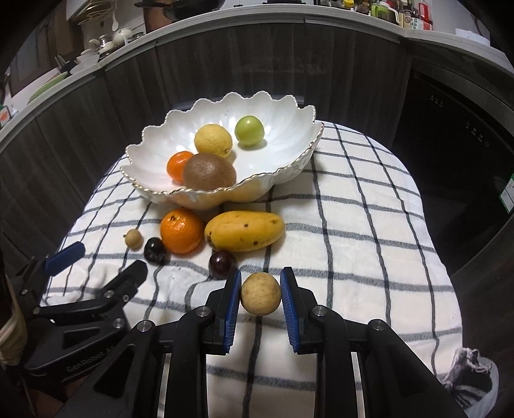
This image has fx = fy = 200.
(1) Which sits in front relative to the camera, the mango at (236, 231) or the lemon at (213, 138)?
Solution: Of the two, the mango at (236, 231) and the lemon at (213, 138), the one nearest the camera is the mango.
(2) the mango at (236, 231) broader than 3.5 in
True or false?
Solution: False
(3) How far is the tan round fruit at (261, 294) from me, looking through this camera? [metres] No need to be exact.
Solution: The estimated depth of the tan round fruit at (261, 294) from the camera is 0.10 m.
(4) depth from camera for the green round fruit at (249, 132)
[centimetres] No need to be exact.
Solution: The green round fruit at (249, 132) appears at a camera distance of 28 cm.
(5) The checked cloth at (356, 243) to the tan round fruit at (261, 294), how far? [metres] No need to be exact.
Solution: The checked cloth at (356, 243) and the tan round fruit at (261, 294) are 0.14 m apart.
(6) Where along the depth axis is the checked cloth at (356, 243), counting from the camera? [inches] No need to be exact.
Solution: The checked cloth at (356, 243) lies at roughly 8 in from the camera.
